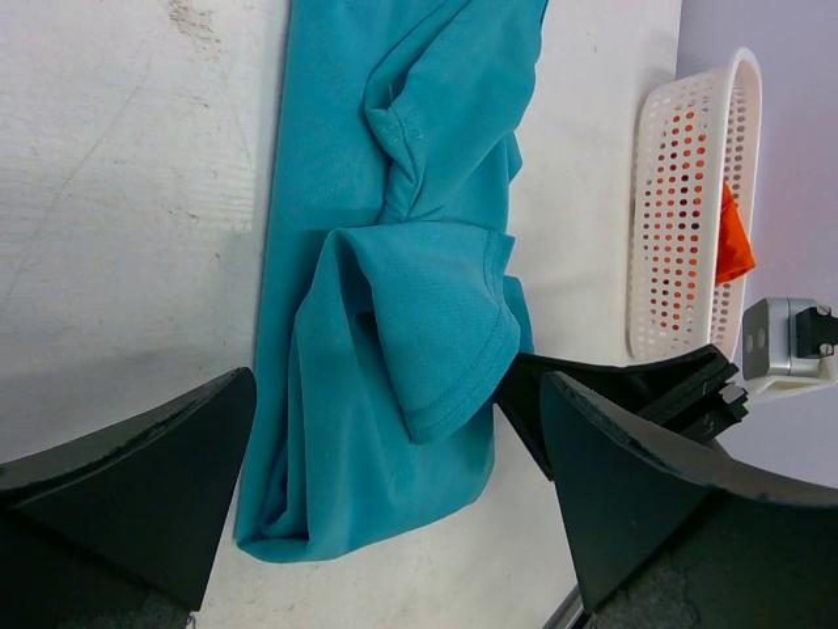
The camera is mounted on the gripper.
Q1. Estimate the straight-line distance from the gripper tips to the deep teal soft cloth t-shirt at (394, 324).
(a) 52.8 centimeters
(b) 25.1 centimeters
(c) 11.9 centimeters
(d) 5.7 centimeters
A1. (d) 5.7 centimeters

